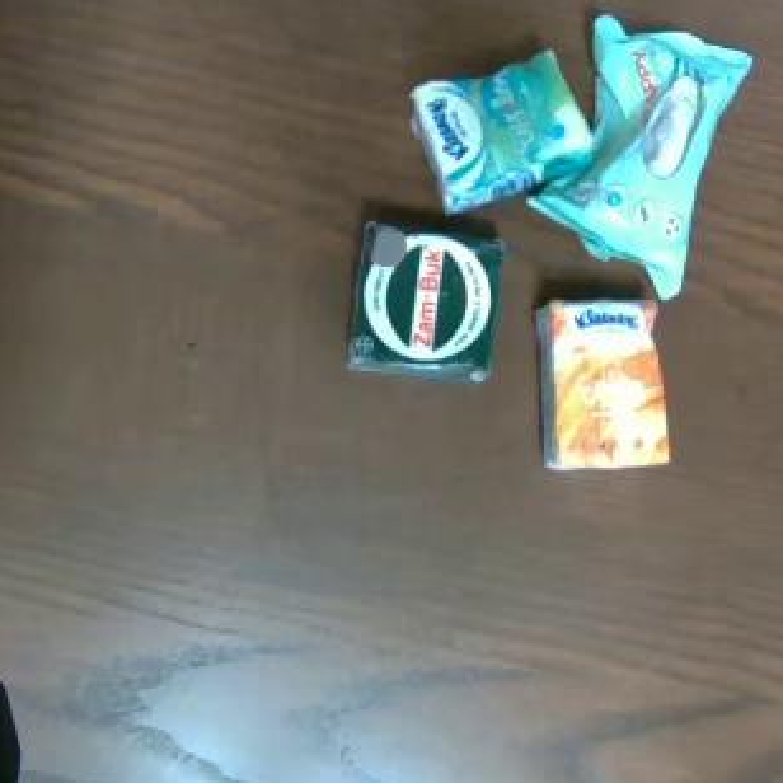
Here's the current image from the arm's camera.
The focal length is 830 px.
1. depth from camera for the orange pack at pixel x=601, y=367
356 mm
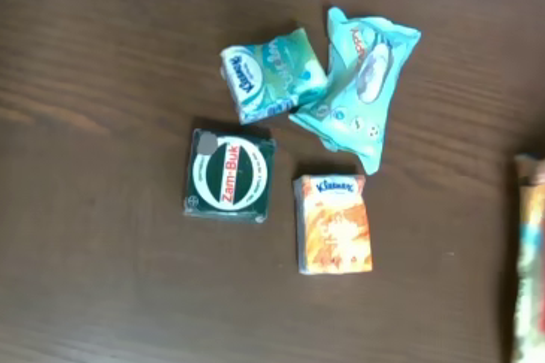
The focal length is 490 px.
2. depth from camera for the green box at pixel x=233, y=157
362 mm
